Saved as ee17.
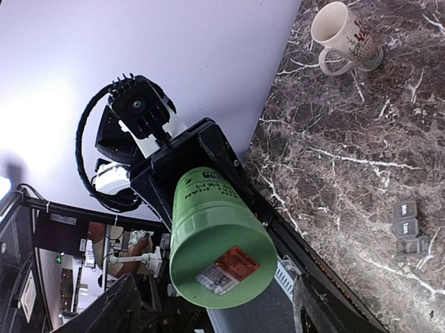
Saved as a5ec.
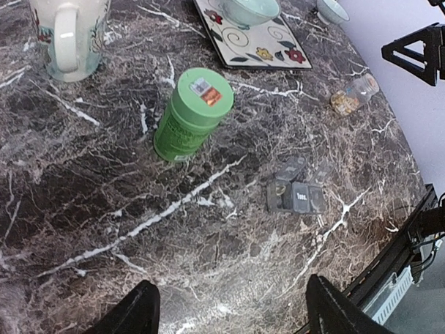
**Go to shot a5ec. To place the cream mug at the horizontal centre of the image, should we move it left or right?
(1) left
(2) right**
2

